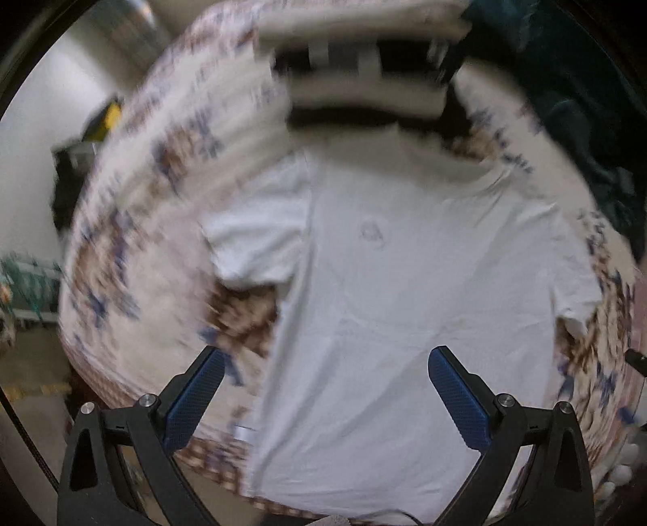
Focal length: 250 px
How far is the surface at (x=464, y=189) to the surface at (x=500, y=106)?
~11.4 in

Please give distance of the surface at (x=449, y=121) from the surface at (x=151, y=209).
Around 22.5 in.

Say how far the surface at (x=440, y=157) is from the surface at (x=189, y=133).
Roughly 19.3 in in a straight line.

